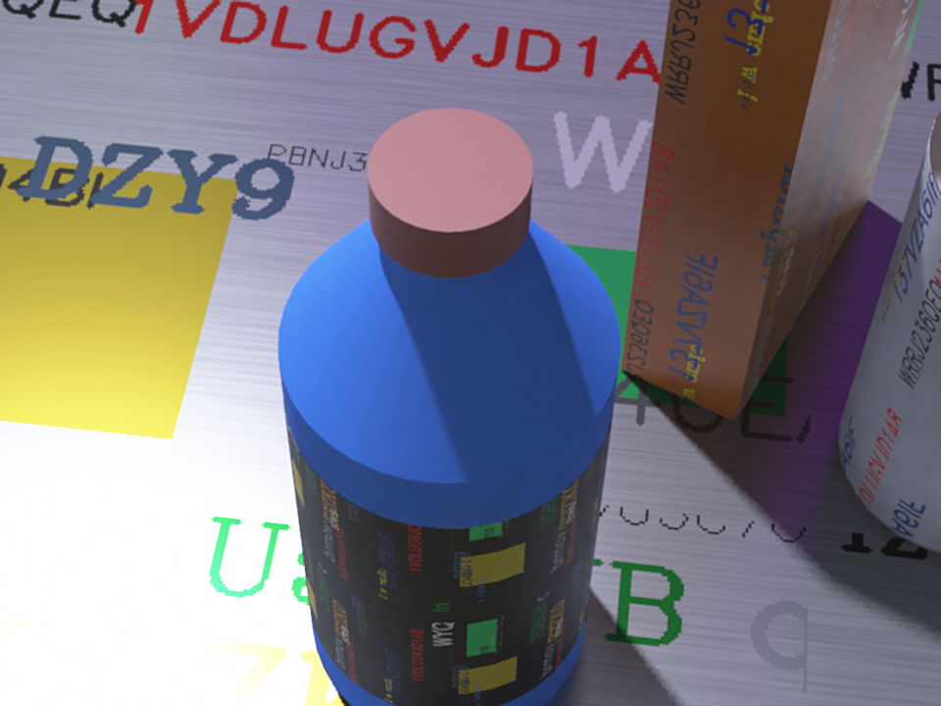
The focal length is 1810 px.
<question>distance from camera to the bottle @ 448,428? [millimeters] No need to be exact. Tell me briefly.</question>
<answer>Estimated at 344 millimeters.</answer>
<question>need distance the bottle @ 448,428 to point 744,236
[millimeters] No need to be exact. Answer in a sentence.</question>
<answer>They're about 127 millimeters apart.</answer>
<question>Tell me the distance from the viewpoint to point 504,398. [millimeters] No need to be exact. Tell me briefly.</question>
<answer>Somewhere near 344 millimeters.</answer>
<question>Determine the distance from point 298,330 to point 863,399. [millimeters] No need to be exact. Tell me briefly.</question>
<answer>Around 169 millimeters, point to point.</answer>
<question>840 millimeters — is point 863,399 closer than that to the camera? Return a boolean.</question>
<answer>True</answer>
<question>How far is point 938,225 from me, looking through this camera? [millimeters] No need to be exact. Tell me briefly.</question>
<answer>Roughly 397 millimeters from the viewpoint.</answer>
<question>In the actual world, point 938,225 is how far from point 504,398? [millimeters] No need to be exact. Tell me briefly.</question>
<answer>Estimated: 116 millimeters.</answer>
